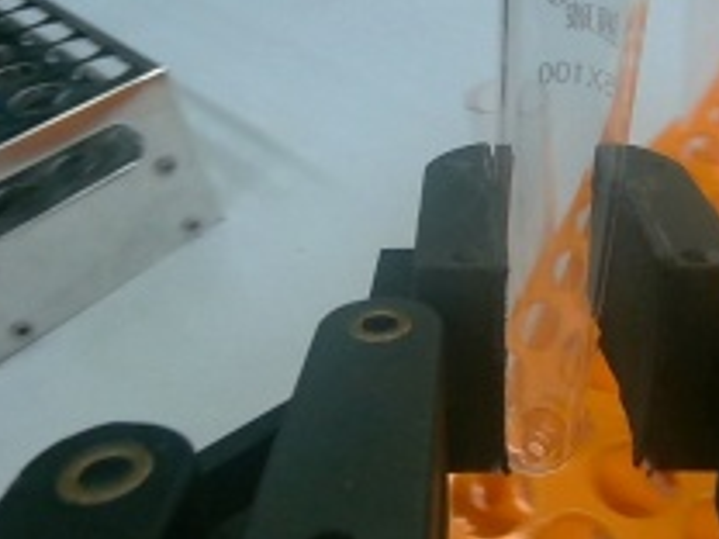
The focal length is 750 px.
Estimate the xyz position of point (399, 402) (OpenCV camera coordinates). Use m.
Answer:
(0.004, 0.011, 0.064)

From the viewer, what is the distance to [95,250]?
0.981 feet

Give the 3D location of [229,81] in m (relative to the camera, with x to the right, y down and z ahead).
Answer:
(-0.067, -0.101, 0.412)

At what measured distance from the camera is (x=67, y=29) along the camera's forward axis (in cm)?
31.3

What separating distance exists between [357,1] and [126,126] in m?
0.218

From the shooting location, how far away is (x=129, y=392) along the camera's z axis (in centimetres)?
27.5

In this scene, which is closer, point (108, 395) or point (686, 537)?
point (686, 537)

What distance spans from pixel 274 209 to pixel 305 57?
12.6 cm

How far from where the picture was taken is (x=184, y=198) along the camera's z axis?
31.3 centimetres

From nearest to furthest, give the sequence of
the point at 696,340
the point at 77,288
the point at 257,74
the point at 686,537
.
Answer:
the point at 696,340 < the point at 686,537 < the point at 77,288 < the point at 257,74

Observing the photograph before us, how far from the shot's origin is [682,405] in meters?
0.077

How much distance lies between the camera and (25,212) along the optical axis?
0.279 meters

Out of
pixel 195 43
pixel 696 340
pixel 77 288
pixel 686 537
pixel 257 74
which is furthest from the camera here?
pixel 195 43

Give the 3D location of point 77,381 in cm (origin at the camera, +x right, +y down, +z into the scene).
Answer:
(-9.5, 3.8, 28.2)

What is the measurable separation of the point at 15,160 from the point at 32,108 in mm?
22

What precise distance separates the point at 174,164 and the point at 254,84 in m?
0.119

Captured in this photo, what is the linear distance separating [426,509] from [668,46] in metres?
0.366

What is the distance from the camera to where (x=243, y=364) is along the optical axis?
0.272m

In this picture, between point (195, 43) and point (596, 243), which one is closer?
point (596, 243)

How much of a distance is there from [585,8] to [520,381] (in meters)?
0.047

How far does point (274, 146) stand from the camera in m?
0.361

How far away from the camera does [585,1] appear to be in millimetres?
61

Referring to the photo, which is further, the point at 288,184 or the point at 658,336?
the point at 288,184
